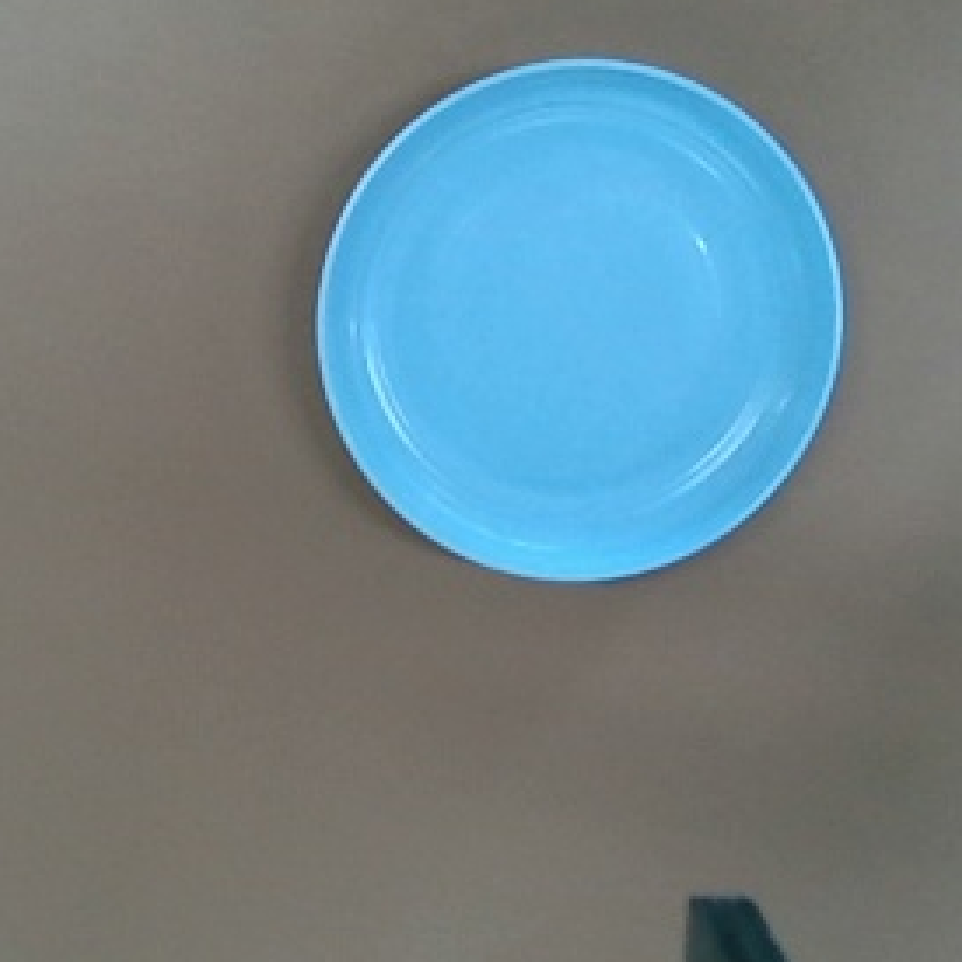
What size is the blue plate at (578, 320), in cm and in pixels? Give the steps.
Actual size ≈ 20.2 cm
Edge pixels: (316, 321), (844, 321)
Apparent size = 844 - 316 = 528 px
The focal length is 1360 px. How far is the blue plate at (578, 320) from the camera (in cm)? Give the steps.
Distance = focal length × actual size / apparent size = 1360 × 20.2 / 528 = 52.0 cm
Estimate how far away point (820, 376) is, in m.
0.523
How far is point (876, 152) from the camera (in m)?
0.524
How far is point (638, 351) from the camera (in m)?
0.534
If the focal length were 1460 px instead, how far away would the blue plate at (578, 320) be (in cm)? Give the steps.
Distance = focal length × actual size / apparent size = 1460 × 20.2 / 528 = 55.9 cm
